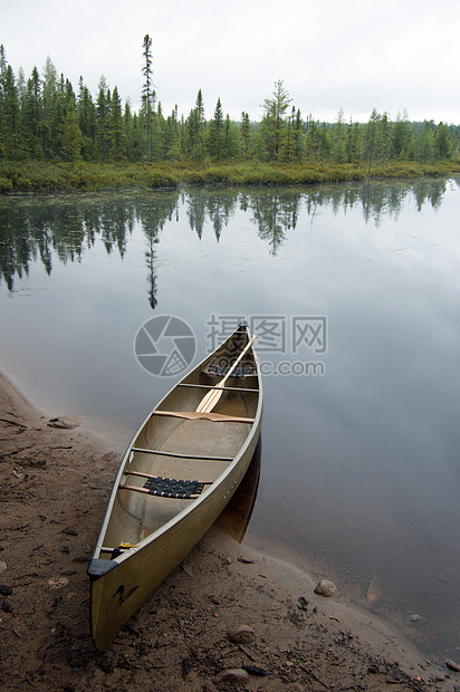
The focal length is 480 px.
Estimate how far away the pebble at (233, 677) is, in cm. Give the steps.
Opposite edges: (215, 677), (249, 677)
Real size ≈ 21.6 cm
Apparent size = 249 - 215 = 34 px
Distance from the camera = focal length * real size / apparent size = 480 * 21.6 / 34 = 304.9 cm
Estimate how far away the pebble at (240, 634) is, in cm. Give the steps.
Opposite edges: (226, 634), (254, 634)
Real size ≈ 20.0 cm
Apparent size = 254 - 226 = 28 px
Distance from the camera = focal length * real size / apparent size = 480 * 20.0 / 28 = 342.9 cm
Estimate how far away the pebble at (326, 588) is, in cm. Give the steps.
Opposite edges: (313, 590), (336, 590)
Real size ≈ 19.1 cm
Apparent size = 336 - 313 = 23 px
Distance from the camera = focal length * real size / apparent size = 480 * 19.1 / 23 = 398.6 cm
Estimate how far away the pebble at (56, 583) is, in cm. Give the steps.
Opposite edges: (48, 584), (68, 581)
Real size ≈ 15.9 cm
Apparent size = sqrt((68 - 48)^2 + (584 - 581)^2) = 20 px
Distance from the camera = focal length * real size / apparent size = 480 * 15.9 / 20 = 381.6 cm
